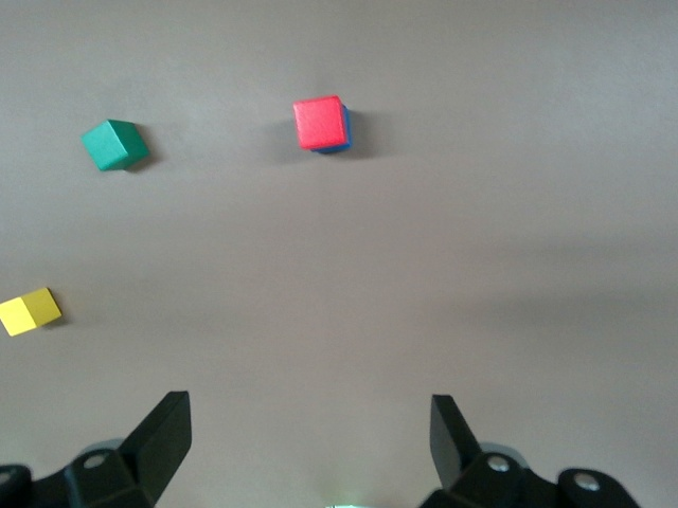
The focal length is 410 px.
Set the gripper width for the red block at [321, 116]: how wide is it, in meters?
0.056 meters.

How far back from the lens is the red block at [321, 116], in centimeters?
44.1 centimeters.

